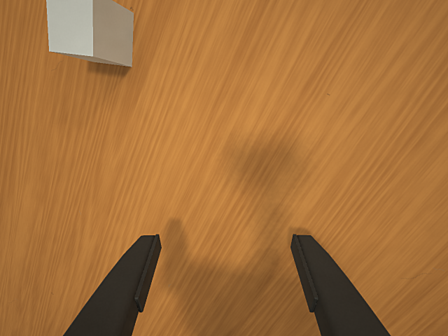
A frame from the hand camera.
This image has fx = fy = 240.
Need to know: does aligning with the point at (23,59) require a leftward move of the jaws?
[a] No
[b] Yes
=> b
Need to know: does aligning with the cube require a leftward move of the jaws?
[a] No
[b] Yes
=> b
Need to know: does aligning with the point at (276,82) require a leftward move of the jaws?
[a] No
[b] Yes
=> a
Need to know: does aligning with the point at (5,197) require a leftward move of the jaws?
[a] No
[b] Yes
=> b
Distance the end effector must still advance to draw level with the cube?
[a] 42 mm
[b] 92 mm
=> a
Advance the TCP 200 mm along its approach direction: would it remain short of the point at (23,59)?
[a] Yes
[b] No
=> b
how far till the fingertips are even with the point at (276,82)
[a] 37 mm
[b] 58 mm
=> a
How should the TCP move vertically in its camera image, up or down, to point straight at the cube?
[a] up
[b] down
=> a
